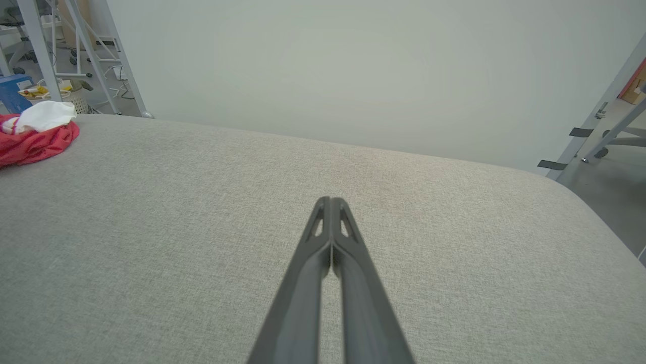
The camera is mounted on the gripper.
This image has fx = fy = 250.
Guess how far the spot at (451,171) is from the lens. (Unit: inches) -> ~15.9 in
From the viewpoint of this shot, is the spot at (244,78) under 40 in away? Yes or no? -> yes
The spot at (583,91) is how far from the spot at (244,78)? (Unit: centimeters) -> ~76.5 cm
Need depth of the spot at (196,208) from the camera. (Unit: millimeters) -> ~290 mm
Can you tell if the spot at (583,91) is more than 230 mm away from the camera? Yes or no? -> yes
